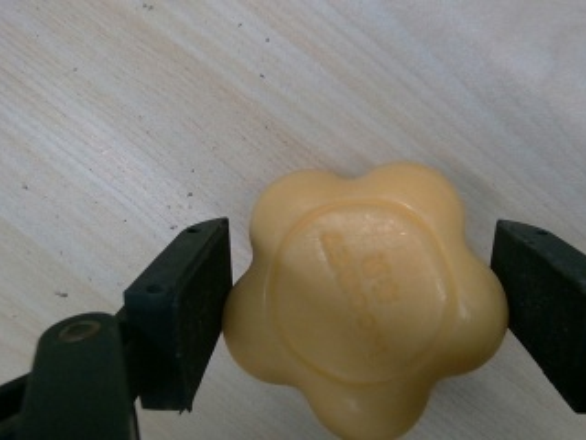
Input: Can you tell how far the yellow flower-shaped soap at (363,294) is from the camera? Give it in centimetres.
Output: 7.4 centimetres
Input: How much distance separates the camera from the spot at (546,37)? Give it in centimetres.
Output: 10.7 centimetres
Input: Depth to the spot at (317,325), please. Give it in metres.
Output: 0.075 metres
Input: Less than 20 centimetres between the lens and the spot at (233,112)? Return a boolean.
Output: true
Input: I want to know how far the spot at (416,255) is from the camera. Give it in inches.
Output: 2.9 inches
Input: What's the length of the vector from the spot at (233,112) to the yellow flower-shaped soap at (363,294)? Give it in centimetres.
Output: 7.4 centimetres
